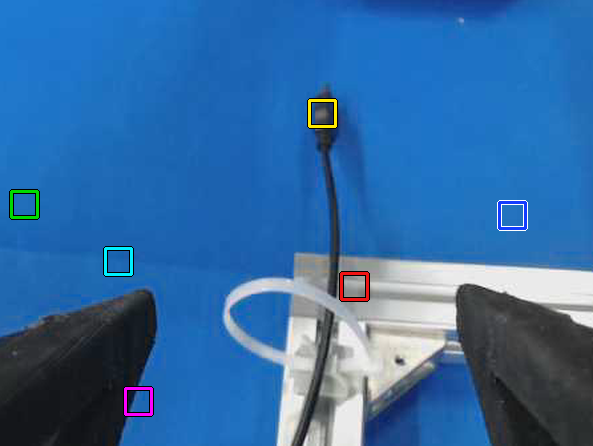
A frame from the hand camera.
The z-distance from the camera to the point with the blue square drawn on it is 36.6 cm.
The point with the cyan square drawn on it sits 35.8 cm from the camera.
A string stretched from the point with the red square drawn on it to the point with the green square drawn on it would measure 15.7 cm.
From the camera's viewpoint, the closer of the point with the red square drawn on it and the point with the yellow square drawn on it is the point with the red square drawn on it.
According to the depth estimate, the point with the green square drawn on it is 37.8 cm from the camera.
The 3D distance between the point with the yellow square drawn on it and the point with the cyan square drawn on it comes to 10.9 cm.
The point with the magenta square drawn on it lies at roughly 32.1 cm from the camera.
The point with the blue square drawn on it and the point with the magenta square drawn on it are 17.2 cm apart.
